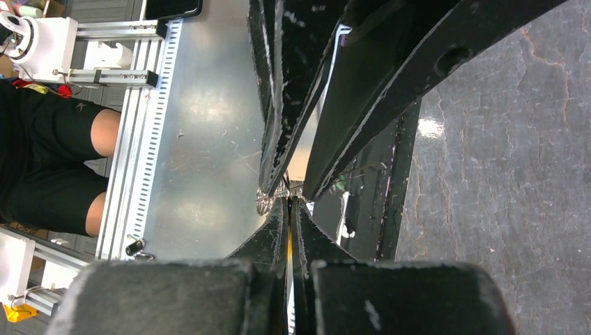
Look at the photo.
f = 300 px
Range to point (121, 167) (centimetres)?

66.0 centimetres.

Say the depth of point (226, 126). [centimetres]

57.6 centimetres.

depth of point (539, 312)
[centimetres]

39.3 centimetres.

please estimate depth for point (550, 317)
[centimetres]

38.8 centimetres.

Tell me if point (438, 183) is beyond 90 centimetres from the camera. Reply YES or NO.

NO.

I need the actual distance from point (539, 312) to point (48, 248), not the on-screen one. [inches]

37.0 inches.

